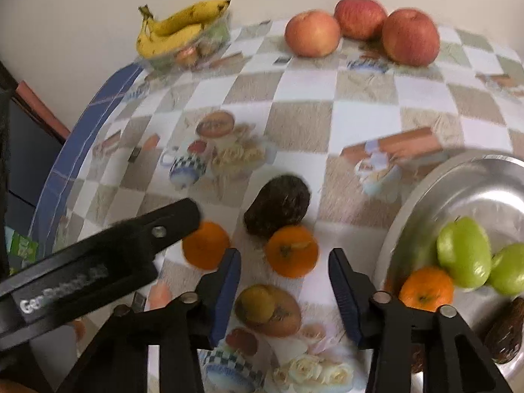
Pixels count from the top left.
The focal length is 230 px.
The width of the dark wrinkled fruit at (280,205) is 1.4 inches.
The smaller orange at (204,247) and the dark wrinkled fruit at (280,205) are 2.5 inches apart.
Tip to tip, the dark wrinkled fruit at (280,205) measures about 2.1 inches.
